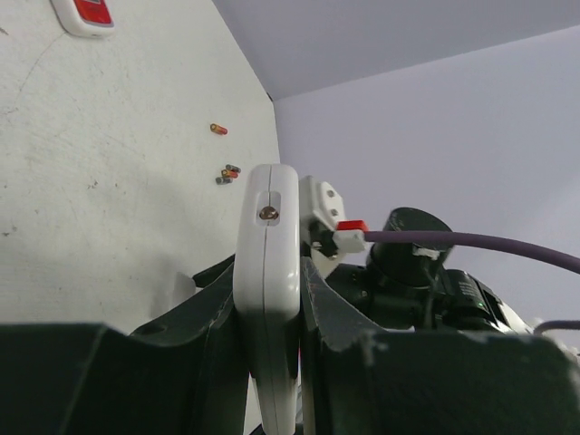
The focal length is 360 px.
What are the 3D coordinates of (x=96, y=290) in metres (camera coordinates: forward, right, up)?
(0.262, -0.142, -0.051)

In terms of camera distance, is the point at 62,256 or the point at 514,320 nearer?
the point at 62,256

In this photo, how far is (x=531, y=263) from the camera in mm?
767

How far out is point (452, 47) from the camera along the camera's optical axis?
86.6 centimetres

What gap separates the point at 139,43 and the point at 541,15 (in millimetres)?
879

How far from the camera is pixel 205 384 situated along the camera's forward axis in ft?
0.21

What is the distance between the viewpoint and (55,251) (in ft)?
0.77

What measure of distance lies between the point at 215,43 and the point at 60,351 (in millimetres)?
664

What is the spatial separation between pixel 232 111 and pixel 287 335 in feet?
1.95

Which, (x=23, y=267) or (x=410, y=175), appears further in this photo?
(x=410, y=175)

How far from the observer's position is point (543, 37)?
0.85 m

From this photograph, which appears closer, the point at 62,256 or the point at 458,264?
the point at 62,256

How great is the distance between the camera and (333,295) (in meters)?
0.10

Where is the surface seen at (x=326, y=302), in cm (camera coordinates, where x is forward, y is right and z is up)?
(9.3, 1.0, -2.1)

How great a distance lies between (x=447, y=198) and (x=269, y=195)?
0.83m

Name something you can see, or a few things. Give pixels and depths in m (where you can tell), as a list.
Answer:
- broad white remote control (267, 245): 0.092 m
- red-faced remote (83, 14)

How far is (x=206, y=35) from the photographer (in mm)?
569

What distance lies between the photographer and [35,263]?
0.22 m
